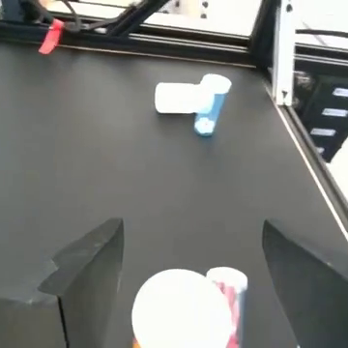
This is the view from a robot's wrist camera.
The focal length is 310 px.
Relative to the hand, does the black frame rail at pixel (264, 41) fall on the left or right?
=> right
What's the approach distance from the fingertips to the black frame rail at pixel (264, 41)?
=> 40.7 centimeters
